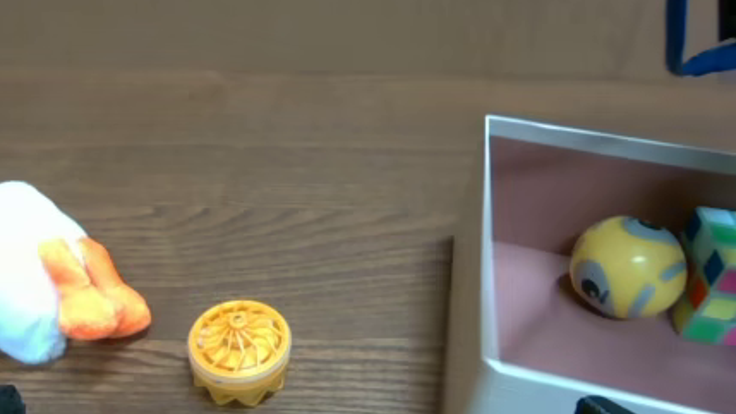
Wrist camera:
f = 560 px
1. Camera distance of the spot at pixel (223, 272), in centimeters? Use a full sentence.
From the lens, the spot at pixel (223, 272) is about 34.0 cm away.
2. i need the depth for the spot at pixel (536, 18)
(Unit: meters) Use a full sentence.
Seen from the camera, the spot at pixel (536, 18) lies at a depth of 0.603 m.
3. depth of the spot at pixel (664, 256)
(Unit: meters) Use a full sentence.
From the viewpoint of this photo, the spot at pixel (664, 256) is 0.319 m away.
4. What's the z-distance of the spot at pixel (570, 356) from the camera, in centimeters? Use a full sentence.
The spot at pixel (570, 356) sits 32.0 cm from the camera.
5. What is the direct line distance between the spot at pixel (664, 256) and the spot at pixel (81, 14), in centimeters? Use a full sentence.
Taking depth into account, the spot at pixel (664, 256) and the spot at pixel (81, 14) are 54.5 cm apart.
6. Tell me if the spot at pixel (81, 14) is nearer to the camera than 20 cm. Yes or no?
no
